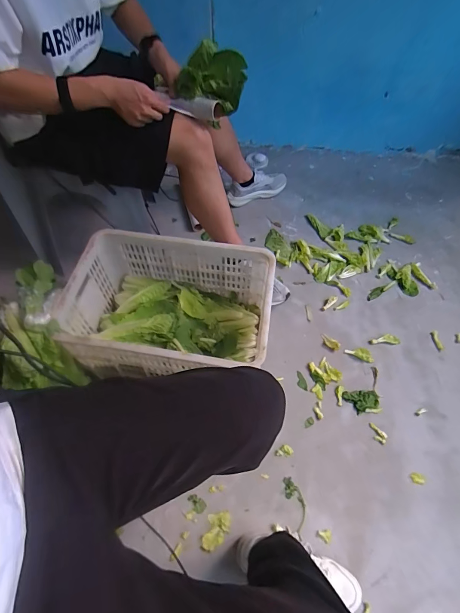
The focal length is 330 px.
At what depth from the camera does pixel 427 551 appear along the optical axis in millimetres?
812

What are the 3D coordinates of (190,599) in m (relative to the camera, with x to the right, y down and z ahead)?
(-0.043, 0.315, 0.358)

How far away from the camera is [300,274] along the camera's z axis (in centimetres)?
123.4

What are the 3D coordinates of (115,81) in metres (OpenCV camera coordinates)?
(-0.246, -0.486, 0.716)

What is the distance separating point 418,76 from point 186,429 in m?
1.764

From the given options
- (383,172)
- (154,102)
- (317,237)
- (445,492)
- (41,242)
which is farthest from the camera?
(383,172)

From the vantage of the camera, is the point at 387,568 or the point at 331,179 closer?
the point at 387,568

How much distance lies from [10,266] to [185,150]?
86.1cm

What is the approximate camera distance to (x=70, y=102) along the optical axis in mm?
730

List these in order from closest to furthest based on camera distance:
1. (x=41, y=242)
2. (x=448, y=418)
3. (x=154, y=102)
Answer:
(x=154, y=102) → (x=448, y=418) → (x=41, y=242)

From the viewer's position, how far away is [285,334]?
1107mm

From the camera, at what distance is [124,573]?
364mm

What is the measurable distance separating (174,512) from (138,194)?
34.50 inches

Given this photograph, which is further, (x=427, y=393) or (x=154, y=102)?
(x=427, y=393)

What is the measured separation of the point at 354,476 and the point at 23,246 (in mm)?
1322

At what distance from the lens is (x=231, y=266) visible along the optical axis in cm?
99.4

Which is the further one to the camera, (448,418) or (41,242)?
(41,242)

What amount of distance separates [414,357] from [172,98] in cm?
104.7

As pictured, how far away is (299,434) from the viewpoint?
952mm

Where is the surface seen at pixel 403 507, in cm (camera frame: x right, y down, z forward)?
(45.0, 52.1, 86.3)

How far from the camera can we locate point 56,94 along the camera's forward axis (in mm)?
713

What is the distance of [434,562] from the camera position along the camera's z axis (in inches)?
31.48

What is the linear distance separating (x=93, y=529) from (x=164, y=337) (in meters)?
0.580
